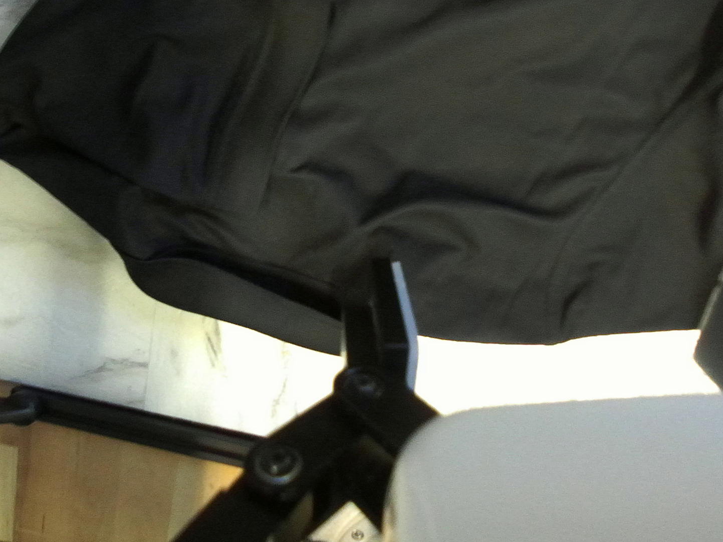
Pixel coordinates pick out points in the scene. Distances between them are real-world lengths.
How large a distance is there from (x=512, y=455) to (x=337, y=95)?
307 millimetres

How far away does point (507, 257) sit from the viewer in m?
0.355

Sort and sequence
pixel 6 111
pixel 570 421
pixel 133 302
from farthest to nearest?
pixel 133 302 > pixel 6 111 > pixel 570 421

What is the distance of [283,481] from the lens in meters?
0.087

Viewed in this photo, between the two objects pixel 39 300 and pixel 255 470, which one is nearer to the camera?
pixel 255 470

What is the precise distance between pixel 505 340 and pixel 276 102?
0.213m

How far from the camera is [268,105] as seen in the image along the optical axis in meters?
0.335

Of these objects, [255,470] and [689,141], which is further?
[689,141]

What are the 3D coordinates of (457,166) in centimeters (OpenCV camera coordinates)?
(6.0, -6.6, 35.3)

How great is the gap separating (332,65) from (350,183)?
0.242ft

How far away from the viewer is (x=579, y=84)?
1.122 ft

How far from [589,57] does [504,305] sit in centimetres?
15.8

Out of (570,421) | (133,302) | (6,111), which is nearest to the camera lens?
(570,421)

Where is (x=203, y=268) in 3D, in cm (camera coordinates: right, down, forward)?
(-10.2, -0.2, 34.3)

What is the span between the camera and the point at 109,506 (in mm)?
434

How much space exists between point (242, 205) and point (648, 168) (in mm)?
253

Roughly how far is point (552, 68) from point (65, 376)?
0.400 m

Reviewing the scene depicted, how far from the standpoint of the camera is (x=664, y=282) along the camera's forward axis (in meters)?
0.364

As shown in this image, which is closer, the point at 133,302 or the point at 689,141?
the point at 689,141

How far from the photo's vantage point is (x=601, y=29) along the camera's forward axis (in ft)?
1.101

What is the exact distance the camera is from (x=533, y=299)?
14.30 inches

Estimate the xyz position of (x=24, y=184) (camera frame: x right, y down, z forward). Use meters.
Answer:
(-0.234, -0.060, 0.362)

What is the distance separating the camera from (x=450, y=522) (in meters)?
0.064
